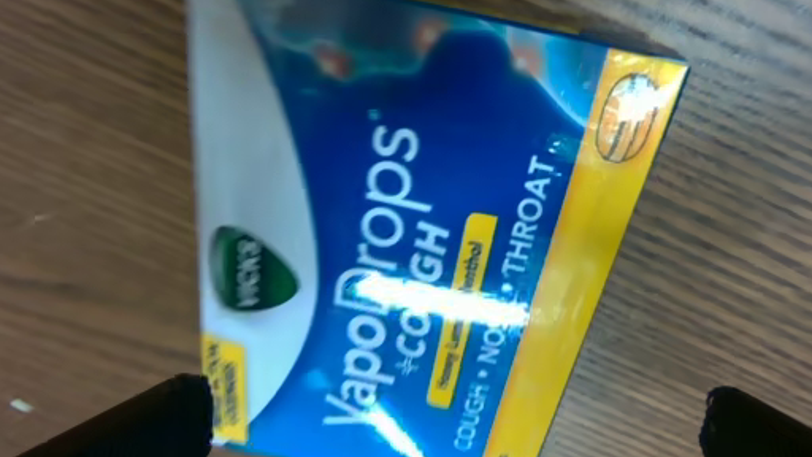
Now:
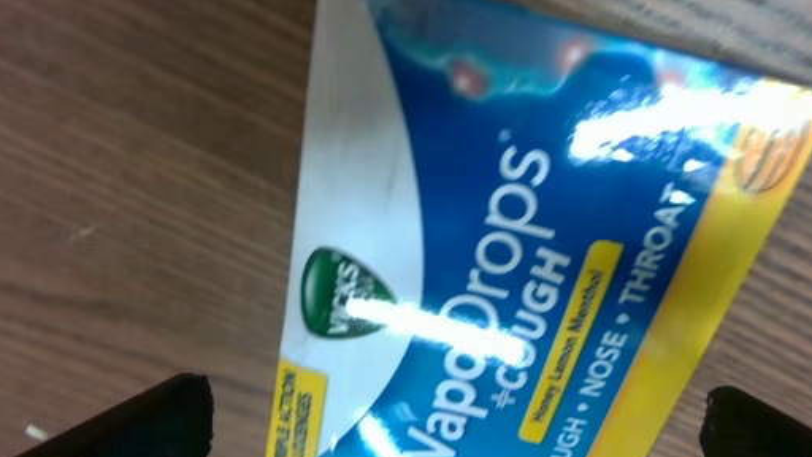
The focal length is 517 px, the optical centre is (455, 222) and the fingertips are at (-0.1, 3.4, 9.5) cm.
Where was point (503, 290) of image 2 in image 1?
[391, 262]
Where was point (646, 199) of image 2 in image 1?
[513, 171]
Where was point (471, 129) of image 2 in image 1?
[342, 109]
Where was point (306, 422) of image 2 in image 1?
[234, 390]
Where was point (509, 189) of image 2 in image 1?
[384, 166]
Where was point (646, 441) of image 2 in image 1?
[549, 407]
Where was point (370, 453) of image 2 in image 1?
[294, 418]
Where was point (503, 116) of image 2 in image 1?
[370, 96]
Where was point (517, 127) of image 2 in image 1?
[384, 106]
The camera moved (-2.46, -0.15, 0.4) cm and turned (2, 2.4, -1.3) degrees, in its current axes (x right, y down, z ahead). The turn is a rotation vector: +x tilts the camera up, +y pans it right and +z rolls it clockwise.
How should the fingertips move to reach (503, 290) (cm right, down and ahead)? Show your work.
Same point in image 1: (391, 262)
Lens distortion: small
Without the rotation = (391, 262) rotated by (-2, -2.4, 1.3) degrees = (368, 279)
Disparity in x = 368 − 503 = -135 px
Pixels from centre = 368 − 455 = -87 px
Depth = (focal length × move right − pixels from centre × move ahead) / disparity = (517 × (-2.46) − (-87) × 0.4) / (-135) = (-1271.82 − (-34.8)) / (-135) = -1237.02 / (-135) = 9.2 cm
Right of the camera = (x − centre x) × depth / focal length = (503 − 455) × 9.2 / 517 = 0.9 cm
Down from the camera = (y − centre y) × depth / focal length = (290 − 222) × 9.2 / 517 = 1.2 cm
From the fingertips = (right, down, depth) − fingertips = (0.9, 1.2, 9.2) − (-0.1, 3.4, 9.5) = (1.0, -2.2, -0.3) cm
If I closed now, would that point be between the fingertips? no
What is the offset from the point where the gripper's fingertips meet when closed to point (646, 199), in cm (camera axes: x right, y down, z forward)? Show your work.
Same point in image 1: (513, 171)
Lens distortion: small
Without the rotation = (513, 171) rotated by (-2, -2.4, 1.3) degrees = (492, 190)
Disparity in x = 492 − 646 = -154 px
Pixels from centre = 492 − 455 = 37 px
Depth = (focal length × move right − pixels from centre × move ahead) / disparity = (517 × (-2.46) − 37 × 0.4) / (-154) = (-1271.82 − 14.8) / (-154) = -1286.62 / (-154) = 8.4 cm
Right of the camera = (x − centre x) × depth / focal length = (646 − 455) × 8.4 / 517 = 3.1 cm
Down from the camera = (y − centre y) × depth / focal length = (199 − 222) × 8.4 / 517 = -0.4 cm
From the fingertips = (right, down, depth) − fingertips = (3.1, -0.4, 8.4) − (-0.1, 3.4, 9.5) = (3.2, -3.8, -1.1) cm
If I closed now, would that point be between the fingertips? no
